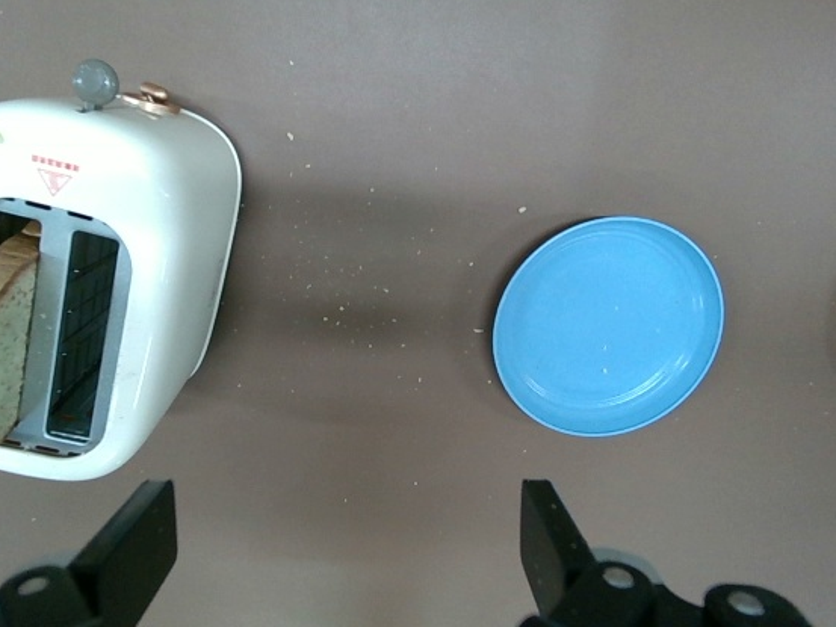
Suppose the toaster at 129,180 and a cup placed at the exact middle of the image trade positions. Which way does the cup travel, right or left?
1. left
2. right
1
If the toaster at 129,180 were pushed directly toward the centre of the photo, which way would it move in the image, right or left?
1. right
2. left
1
